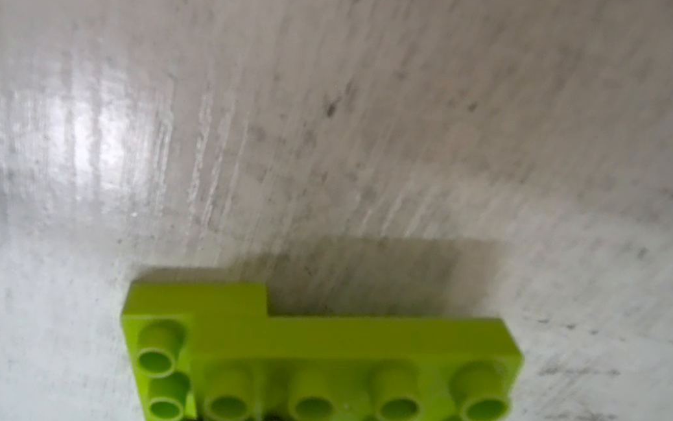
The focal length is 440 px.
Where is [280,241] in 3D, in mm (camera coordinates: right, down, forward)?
(-13, 6, 96)

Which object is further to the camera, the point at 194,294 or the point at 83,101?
the point at 194,294

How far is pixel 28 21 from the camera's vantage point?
0.204ft

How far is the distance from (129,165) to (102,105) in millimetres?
12

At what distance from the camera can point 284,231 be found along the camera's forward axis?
0.094m

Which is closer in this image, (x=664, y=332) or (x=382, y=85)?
(x=382, y=85)

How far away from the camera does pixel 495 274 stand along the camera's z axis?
0.112 m

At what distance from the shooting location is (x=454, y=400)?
97 millimetres

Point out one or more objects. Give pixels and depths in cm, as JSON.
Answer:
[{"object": "lime-green lego", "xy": [342, 339], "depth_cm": 9.0}]

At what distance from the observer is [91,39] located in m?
0.066

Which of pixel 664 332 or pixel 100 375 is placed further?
pixel 664 332

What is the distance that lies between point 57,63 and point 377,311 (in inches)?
3.41

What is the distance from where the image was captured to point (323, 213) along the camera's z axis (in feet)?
0.308

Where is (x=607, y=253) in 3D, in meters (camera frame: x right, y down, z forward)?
(0.058, 0.009, 0.115)

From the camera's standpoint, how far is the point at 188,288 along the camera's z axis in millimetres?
94

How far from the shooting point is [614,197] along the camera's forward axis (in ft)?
0.349

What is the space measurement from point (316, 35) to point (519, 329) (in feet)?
0.289

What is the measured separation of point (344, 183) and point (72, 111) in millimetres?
54
